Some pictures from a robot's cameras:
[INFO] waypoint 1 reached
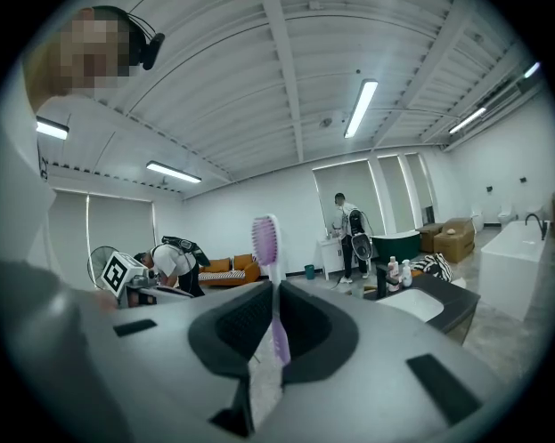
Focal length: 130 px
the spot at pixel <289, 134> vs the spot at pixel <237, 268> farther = spot at pixel <237, 268>
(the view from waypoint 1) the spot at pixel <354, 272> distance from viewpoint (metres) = 2.52
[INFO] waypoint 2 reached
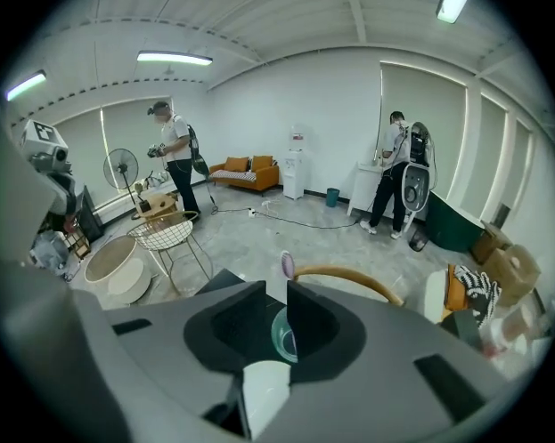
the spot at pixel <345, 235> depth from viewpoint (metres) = 1.58
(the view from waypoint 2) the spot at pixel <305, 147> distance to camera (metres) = 2.16
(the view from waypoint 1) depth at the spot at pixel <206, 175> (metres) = 3.07
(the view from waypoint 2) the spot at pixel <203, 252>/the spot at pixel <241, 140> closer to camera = spot at pixel <203, 252>
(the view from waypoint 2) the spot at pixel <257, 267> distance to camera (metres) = 1.24
